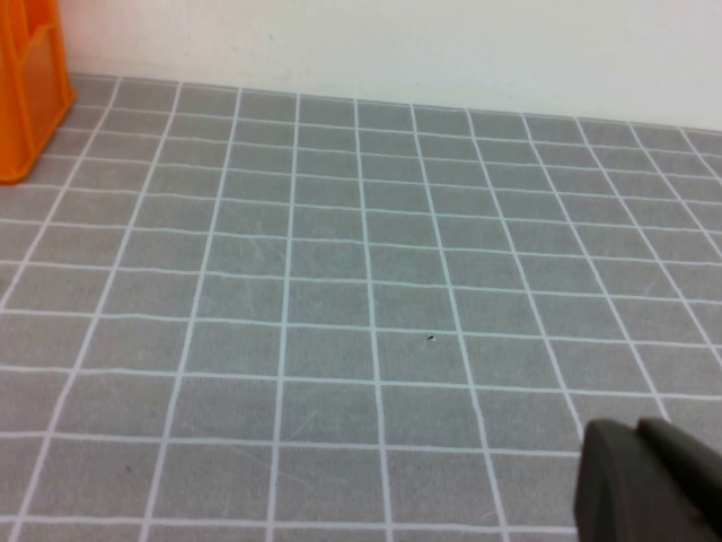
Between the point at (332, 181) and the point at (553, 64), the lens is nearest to the point at (332, 181).
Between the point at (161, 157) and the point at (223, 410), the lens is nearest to the point at (223, 410).
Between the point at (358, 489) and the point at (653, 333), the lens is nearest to the point at (358, 489).
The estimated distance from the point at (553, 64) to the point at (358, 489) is 40.7 cm.
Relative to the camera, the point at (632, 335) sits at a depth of 38.7 cm.
